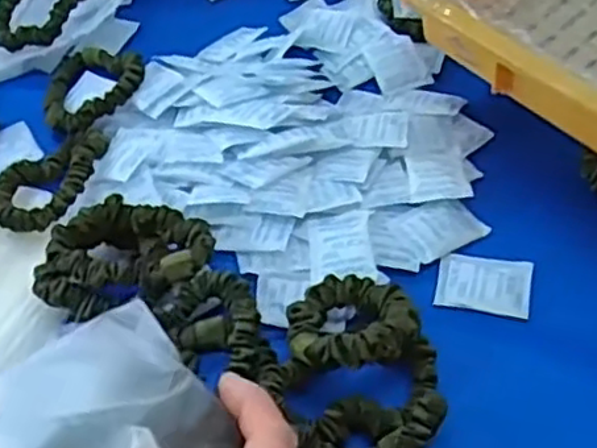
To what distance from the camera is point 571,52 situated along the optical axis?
0.459 m

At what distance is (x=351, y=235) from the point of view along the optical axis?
416mm

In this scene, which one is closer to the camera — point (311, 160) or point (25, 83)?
point (311, 160)

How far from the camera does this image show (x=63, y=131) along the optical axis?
0.497 metres

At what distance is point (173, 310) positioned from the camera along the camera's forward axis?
0.391 metres

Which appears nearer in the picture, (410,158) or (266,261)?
(266,261)

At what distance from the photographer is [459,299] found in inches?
15.54

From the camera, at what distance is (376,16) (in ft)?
1.788

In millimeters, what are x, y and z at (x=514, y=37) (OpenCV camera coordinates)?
(112, -97, 415)

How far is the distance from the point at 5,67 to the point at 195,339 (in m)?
0.285

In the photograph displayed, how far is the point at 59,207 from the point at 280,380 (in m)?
0.161

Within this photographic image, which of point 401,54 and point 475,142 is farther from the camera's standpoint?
point 401,54

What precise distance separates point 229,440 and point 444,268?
0.160m

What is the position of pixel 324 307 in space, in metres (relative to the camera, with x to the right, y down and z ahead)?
(0.012, 0.039, 0.376)

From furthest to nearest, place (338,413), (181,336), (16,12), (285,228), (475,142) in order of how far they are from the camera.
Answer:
(16,12) → (475,142) → (285,228) → (181,336) → (338,413)

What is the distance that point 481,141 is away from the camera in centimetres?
47.1

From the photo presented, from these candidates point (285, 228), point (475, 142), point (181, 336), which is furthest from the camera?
point (475, 142)

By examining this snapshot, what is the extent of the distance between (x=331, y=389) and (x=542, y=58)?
0.198 m

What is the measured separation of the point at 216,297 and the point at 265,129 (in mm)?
116

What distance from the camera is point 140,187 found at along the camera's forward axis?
0.440m

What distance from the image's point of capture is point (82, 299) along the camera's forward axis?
39.1 cm

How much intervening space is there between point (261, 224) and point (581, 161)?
0.588ft

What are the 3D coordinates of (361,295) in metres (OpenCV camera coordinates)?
(0.030, 0.034, 0.377)
